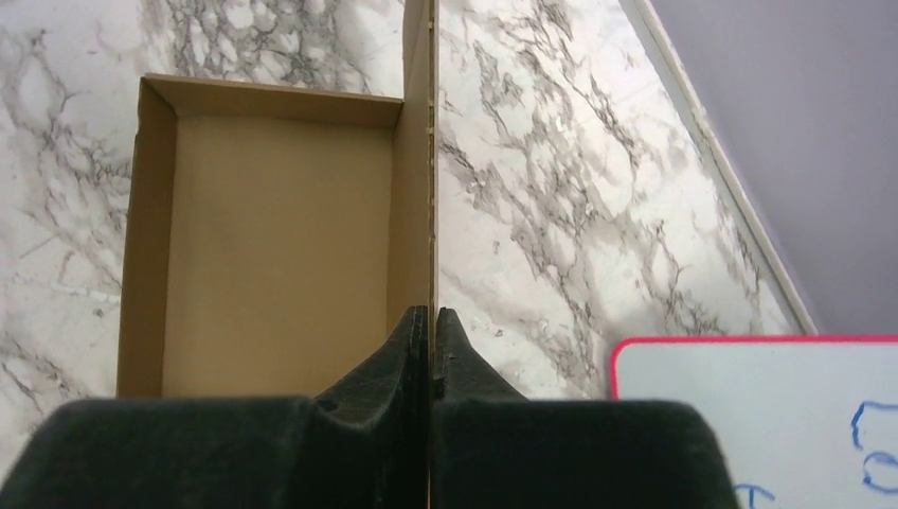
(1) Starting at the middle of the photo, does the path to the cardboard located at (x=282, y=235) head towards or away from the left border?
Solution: towards
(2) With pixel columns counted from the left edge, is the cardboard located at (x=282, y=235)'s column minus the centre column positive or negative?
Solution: negative
